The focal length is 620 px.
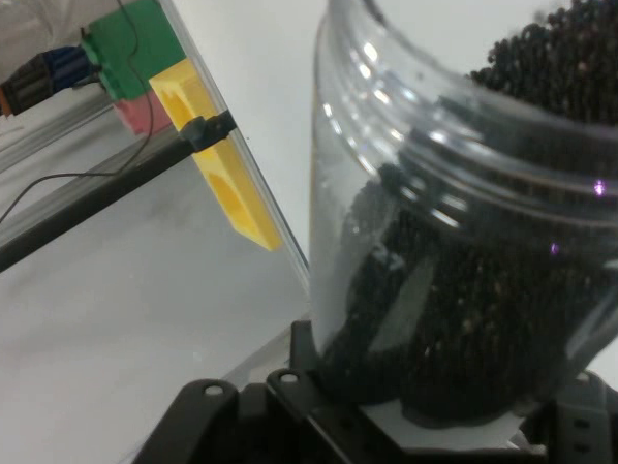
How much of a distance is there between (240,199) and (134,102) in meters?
1.18

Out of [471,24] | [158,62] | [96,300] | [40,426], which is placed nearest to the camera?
[471,24]

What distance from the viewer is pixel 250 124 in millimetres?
658

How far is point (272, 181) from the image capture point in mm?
710

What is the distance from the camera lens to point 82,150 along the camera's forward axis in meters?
2.24

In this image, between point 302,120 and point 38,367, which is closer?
point 302,120

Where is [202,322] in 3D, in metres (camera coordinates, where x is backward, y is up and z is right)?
(-1.165, -0.170, -0.200)

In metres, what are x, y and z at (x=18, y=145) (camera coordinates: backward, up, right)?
(-2.441, 0.338, -1.131)

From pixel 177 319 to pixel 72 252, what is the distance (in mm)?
432

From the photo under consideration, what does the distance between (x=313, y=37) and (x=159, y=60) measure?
1557 millimetres

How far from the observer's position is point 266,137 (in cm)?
64.2

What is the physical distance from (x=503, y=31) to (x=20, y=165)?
2308 millimetres

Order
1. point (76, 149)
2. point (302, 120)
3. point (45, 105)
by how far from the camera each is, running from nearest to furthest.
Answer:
1. point (302, 120)
2. point (76, 149)
3. point (45, 105)

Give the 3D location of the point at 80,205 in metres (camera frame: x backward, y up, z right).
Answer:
(-0.668, 0.029, -0.244)

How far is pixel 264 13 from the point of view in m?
0.49

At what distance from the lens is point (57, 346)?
48.49 inches

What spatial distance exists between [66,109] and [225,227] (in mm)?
1534

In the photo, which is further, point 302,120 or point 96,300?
point 96,300

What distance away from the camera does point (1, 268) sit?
625 mm

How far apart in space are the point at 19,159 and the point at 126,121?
0.57m

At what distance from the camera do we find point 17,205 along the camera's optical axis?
6.718 ft

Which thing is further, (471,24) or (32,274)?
(32,274)

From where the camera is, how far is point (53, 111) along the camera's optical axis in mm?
2599
